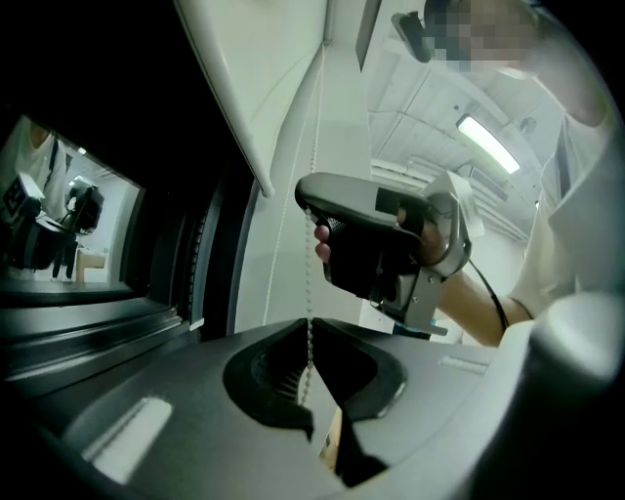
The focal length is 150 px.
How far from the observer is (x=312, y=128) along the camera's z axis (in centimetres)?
30.7

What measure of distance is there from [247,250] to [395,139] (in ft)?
6.671

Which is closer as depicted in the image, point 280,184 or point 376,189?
point 376,189

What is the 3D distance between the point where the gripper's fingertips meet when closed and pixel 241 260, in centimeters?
19.3

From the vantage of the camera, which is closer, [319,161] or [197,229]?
[197,229]

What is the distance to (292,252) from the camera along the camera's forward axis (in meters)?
0.264

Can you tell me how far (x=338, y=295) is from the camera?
0.252 m

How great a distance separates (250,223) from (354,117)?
38.8 centimetres

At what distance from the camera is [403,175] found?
5.161ft

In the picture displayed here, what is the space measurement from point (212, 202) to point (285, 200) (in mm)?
132

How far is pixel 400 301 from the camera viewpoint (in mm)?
103

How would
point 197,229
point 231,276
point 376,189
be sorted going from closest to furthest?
1. point 376,189
2. point 197,229
3. point 231,276

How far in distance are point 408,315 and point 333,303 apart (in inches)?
6.41

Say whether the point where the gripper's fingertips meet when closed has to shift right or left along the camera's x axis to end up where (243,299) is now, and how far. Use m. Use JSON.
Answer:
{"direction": "left", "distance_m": 0.130}

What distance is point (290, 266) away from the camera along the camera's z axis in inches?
10.27

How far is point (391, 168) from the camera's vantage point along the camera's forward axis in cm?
148.9

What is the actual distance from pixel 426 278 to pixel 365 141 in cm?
35.1

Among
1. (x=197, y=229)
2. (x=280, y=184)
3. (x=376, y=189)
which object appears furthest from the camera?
(x=280, y=184)

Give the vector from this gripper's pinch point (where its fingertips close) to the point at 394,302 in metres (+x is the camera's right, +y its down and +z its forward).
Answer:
(0.063, -0.007, 0.001)

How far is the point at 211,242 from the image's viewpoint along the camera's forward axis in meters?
0.206

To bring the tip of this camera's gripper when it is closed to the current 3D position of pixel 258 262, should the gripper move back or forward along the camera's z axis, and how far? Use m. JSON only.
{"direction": "forward", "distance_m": 0.151}

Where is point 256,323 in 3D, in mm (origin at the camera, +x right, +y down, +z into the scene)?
(-100, 142, 247)

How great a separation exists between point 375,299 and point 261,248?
20.7 cm

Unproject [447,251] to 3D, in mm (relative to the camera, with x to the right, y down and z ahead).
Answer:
(109, 3, 91)

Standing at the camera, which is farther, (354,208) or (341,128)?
(341,128)

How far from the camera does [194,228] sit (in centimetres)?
18.5

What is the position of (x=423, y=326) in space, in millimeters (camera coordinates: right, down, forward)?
(97, 67, 99)
